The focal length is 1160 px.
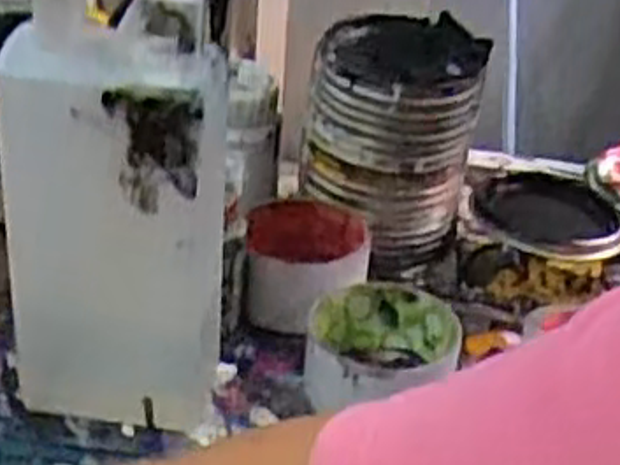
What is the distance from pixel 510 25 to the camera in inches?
95.00

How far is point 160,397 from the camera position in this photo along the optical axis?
59.9 centimetres

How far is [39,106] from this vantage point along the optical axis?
52.4 centimetres

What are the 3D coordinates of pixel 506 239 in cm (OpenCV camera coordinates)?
(12.2, 0.4, 71.4)

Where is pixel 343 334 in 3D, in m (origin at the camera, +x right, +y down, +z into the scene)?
(0.019, 0.058, 0.658)

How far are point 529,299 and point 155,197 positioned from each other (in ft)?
0.926

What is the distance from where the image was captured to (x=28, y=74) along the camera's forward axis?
1.698 feet

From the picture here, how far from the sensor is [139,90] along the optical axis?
19.84 inches

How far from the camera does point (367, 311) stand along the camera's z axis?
2.153 feet

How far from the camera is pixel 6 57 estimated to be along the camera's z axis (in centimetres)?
51.8

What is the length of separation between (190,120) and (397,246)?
0.256 meters

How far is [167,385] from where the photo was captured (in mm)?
603

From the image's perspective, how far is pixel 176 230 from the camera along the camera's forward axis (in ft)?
1.781

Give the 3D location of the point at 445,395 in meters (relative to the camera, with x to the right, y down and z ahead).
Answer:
(0.034, 0.041, 0.286)

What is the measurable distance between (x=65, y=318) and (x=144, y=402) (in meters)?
0.059
